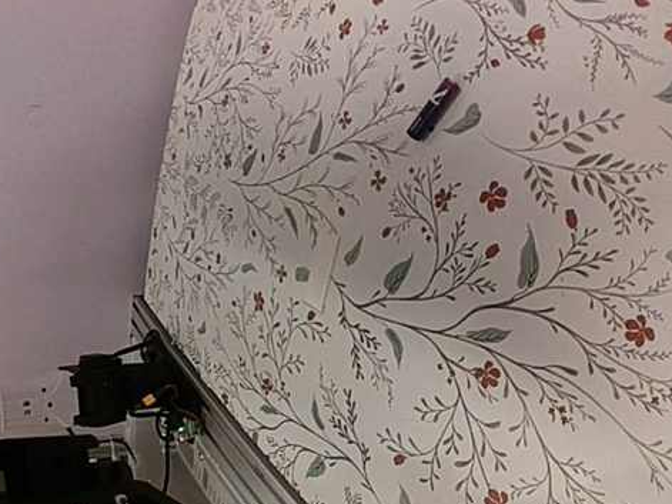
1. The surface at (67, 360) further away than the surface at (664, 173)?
yes
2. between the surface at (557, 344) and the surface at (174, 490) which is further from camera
the surface at (174, 490)
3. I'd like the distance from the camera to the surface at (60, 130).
625 mm
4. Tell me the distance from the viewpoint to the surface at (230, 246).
492 mm
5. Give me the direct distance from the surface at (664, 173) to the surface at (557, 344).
96 mm
